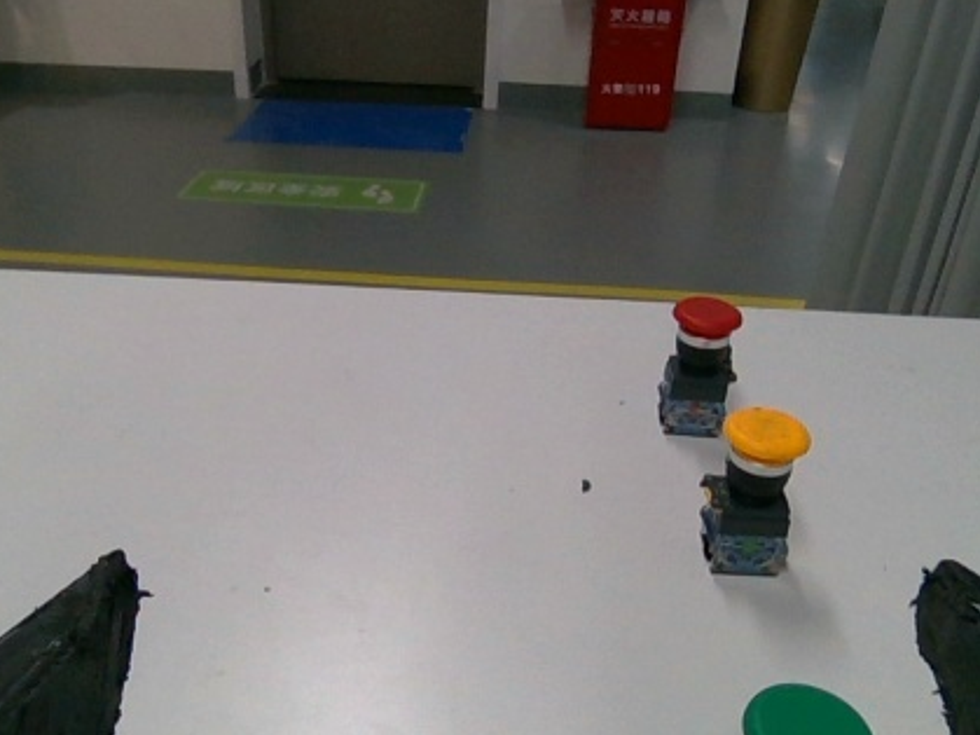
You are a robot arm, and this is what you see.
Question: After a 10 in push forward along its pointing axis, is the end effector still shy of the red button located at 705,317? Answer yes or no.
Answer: yes

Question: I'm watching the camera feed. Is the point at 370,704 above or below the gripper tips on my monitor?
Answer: The point at 370,704 appears below the gripper tips in the picture.

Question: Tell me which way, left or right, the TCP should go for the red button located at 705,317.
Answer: Right, no doubt.

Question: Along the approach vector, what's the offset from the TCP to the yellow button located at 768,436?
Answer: The yellow button located at 768,436: 25.9 cm.

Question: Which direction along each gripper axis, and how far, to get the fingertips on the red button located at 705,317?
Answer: Go 13.6 cm right, 15.4 cm down and 37.6 cm forward.

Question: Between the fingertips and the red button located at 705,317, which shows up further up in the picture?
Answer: In the picture, the red button located at 705,317 appears further up.

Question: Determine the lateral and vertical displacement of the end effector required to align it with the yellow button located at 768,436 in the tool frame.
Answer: Move 13.5 cm right and 15.3 cm down.

